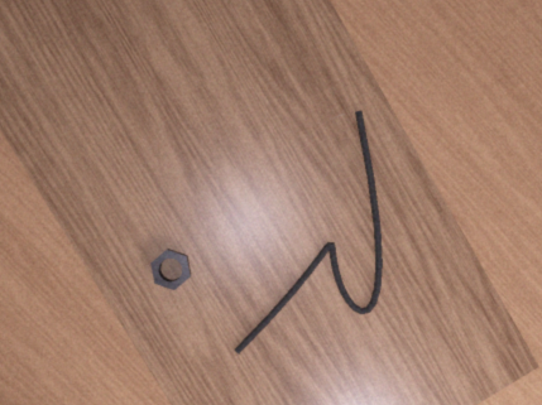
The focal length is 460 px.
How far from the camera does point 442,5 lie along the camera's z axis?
1.494 ft

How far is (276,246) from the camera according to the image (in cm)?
42.9

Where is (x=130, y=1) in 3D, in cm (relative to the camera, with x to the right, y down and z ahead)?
(-12.6, -17.9, 42.5)

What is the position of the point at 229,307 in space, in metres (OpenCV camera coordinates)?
(-0.039, 0.098, 0.422)

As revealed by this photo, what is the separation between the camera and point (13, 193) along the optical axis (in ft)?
1.33

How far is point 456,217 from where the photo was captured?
1.472 feet

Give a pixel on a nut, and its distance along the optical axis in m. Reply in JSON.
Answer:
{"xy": [164, 280], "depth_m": 0.400}

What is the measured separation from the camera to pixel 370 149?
1.450ft

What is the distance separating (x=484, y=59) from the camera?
45.7cm

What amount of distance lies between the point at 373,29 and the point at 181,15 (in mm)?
176

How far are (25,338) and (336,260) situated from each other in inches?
11.58

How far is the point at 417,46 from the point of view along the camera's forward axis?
0.45 meters

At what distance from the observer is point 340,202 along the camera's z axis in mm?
437
